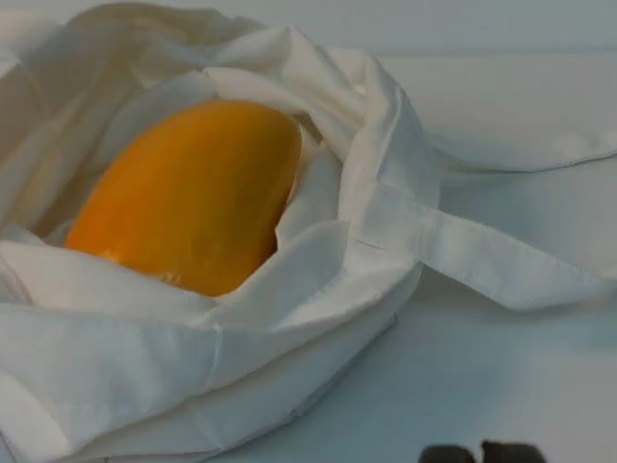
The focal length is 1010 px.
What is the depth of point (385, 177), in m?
0.34
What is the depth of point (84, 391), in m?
0.25
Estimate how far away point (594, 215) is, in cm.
41.6
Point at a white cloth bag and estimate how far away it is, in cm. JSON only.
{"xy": [158, 362], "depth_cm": 25.7}
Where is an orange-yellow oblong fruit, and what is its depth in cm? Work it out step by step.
Pixel: (190, 195)
Edges: (116, 159), (281, 217)
Size in pixels = √((281 − 116)² + (217 − 159)²) = 175 px
Real size ≈ 5.9 cm
Distance = focal length × real size / size in pixels = 1010 × 5.9 / 175 = 34.1 cm
